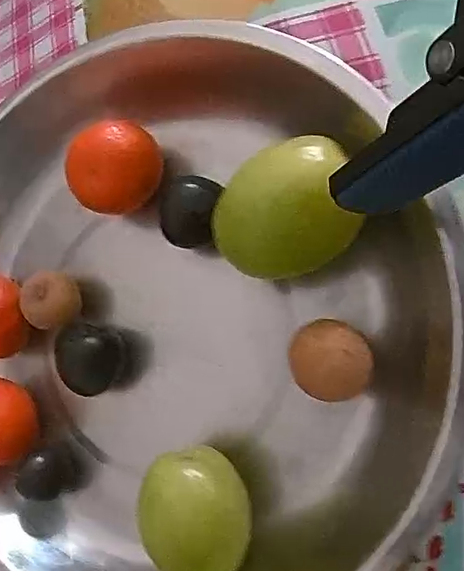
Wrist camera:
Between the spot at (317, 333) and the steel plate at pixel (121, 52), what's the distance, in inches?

Roughly 5.0 inches

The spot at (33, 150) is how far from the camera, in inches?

Roughly 8.3 inches

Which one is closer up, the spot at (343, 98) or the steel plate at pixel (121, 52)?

The spot at (343, 98)

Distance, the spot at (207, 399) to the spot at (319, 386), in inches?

Roughly 2.0 inches

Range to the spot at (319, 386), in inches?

Roughly 5.9 inches

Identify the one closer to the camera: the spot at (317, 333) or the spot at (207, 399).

The spot at (317, 333)

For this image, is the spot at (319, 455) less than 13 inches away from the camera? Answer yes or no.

Yes

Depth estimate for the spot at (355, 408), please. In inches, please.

Roughly 6.4 inches

